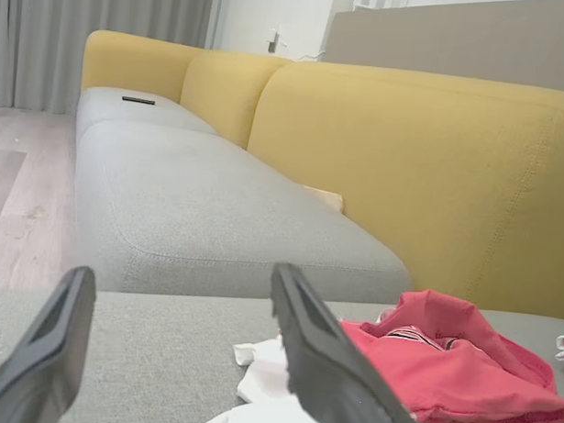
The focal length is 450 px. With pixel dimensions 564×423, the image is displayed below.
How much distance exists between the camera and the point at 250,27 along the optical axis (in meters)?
2.80

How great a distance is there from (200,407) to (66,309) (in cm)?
25.3

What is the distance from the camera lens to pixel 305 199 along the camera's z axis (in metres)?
1.07

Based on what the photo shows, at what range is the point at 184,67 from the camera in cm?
279.2

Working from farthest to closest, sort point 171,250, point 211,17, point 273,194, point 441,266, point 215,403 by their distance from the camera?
point 211,17 → point 273,194 → point 441,266 → point 171,250 → point 215,403

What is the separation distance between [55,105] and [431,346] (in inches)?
145.12

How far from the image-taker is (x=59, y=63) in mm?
3280

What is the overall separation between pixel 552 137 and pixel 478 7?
2.224 feet

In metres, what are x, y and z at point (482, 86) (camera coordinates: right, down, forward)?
(0.376, -0.238, 0.972)

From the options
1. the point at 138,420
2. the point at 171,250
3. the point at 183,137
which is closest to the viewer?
the point at 138,420

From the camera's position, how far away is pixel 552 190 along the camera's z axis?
2.672 ft

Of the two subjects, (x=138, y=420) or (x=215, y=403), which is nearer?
(x=138, y=420)

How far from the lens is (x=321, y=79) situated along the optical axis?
1426 mm

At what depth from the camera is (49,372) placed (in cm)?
6.9

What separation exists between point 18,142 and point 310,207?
2.02m

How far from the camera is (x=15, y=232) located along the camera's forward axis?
49.86 inches

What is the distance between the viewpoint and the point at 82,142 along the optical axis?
1.46 m

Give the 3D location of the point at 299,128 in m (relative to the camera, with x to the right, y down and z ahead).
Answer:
(0.047, -0.257, 1.451)

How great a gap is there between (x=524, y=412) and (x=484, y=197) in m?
0.59

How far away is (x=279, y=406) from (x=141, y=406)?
9.4 cm

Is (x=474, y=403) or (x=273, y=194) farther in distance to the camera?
(x=273, y=194)

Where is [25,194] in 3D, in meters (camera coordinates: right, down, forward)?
(-0.985, -0.071, 1.583)

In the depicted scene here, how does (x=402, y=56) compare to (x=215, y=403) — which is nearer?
(x=215, y=403)
